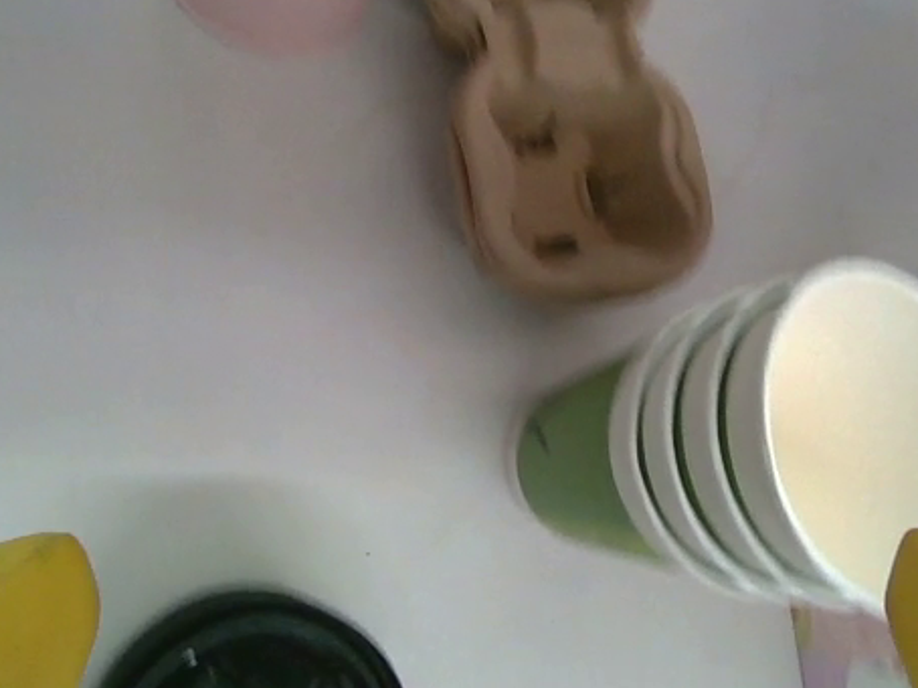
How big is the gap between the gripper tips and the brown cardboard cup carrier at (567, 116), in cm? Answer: Close to 27.2 cm.
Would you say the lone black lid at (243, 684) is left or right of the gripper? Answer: My answer: left.
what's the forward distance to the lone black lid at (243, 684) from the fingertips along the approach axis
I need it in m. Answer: Approx. 0.089 m.
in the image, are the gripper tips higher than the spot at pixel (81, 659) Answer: Yes.
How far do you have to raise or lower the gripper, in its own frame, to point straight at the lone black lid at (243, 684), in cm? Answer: Move the gripper 13.9 cm down.
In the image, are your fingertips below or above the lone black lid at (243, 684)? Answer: In the image, the fingertips are above the lone black lid at (243, 684).
